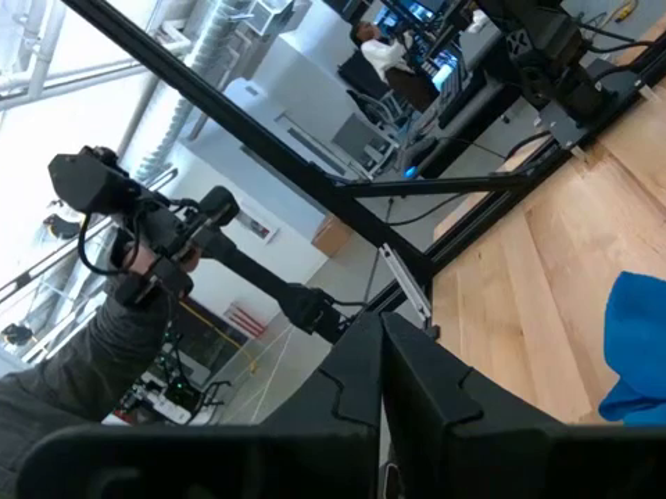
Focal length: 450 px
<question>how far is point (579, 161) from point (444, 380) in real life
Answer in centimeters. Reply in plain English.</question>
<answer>Somewhere around 67.2 cm.</answer>
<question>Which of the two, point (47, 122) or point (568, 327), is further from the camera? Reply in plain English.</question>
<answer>It's point (47, 122).</answer>
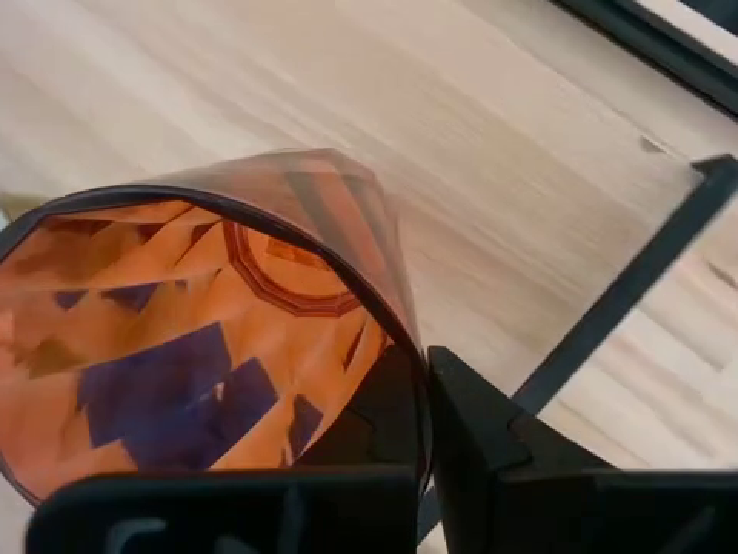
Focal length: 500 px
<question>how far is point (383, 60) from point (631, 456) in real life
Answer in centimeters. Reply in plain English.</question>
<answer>Somewhere around 32.9 cm.</answer>
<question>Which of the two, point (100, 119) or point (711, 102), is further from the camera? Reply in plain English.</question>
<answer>It's point (711, 102).</answer>
